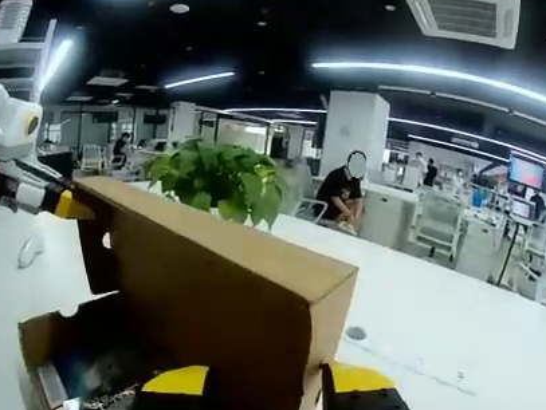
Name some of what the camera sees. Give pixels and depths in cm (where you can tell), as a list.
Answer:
- brown cardboard shoe box [40, 339]: 22.6 cm
- lid [224, 260]

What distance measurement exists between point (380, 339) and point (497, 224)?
2779 mm

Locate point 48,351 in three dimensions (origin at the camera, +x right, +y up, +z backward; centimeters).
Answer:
(-28.1, -17.2, -23.3)

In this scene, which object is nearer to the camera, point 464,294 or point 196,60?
point 464,294

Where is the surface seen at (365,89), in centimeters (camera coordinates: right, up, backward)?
(186.1, 239.9, -520.4)

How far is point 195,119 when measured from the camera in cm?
603.9

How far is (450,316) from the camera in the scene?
523 millimetres

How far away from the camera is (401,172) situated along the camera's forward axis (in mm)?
5274

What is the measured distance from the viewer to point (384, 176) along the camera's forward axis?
17.398ft

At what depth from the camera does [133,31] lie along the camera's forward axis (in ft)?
10.427

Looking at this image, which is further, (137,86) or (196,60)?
(137,86)

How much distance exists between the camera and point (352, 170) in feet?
8.576

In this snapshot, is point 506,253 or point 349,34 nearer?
point 506,253

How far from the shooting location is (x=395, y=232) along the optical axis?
2929 millimetres

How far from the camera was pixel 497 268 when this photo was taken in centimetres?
244.0

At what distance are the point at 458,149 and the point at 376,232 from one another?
4012 mm

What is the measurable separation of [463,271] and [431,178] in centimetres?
351.4

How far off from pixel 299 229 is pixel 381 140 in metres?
5.293
